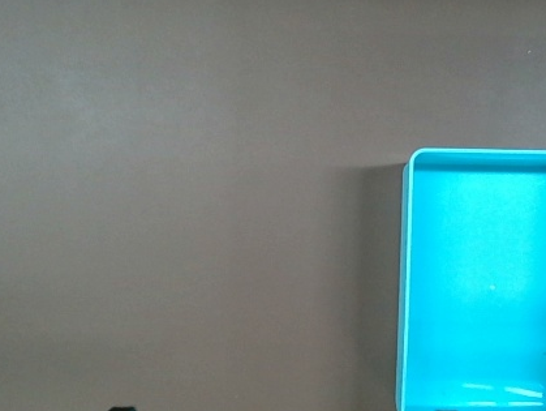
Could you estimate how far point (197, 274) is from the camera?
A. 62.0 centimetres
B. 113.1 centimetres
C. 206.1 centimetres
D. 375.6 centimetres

A.

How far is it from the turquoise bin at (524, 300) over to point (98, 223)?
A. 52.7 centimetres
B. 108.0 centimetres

A.

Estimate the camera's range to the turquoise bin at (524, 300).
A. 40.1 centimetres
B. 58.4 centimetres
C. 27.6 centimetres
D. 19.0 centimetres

B.

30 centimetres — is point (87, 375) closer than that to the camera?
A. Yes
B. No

B.

